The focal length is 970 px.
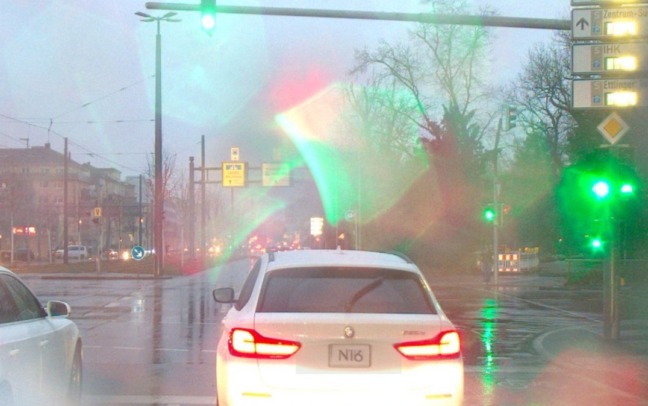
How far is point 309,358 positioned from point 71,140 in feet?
143

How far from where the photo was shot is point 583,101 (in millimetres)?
16512

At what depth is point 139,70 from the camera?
6774 cm

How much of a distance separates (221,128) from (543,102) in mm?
53498

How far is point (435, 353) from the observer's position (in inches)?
254

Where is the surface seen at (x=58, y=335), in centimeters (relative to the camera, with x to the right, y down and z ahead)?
(-210, 100, 759)

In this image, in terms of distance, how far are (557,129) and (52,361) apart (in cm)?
1143

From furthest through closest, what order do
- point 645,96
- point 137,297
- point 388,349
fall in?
point 137,297 > point 645,96 > point 388,349

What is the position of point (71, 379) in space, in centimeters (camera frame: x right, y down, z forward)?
(-213, 141, 810)

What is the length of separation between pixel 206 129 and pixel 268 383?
63.3 meters

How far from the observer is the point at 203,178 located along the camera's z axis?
6904 cm

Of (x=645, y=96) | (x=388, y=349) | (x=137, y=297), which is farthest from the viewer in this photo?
(x=137, y=297)

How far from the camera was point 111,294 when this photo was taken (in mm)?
44119

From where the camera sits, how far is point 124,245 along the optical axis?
44.3 m

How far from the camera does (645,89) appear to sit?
16.4 metres

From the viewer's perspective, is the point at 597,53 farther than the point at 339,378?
Yes

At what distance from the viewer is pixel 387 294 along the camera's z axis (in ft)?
21.2

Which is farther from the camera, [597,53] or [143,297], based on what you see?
[143,297]

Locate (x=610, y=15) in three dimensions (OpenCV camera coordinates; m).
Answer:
(4.81, -2.98, 16.51)

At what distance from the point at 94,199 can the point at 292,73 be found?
79.5 ft

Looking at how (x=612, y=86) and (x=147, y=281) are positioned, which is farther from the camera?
(x=147, y=281)

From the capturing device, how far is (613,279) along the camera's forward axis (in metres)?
37.6

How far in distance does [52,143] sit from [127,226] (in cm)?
535
